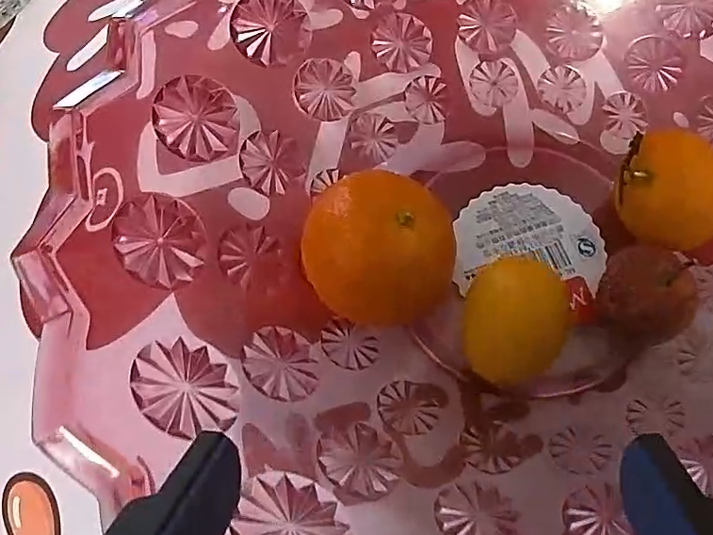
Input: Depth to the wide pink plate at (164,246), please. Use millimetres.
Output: approx. 149 mm
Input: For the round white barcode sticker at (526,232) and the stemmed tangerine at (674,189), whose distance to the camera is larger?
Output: the round white barcode sticker
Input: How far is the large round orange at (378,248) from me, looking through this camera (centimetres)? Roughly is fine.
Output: approx. 15 cm
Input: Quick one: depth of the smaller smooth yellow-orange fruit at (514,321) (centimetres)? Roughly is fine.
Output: approx. 15 cm
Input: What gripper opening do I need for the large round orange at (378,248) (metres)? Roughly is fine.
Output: approx. 0.04 m
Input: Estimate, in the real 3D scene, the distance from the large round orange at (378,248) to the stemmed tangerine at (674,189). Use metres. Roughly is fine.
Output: approx. 0.09 m
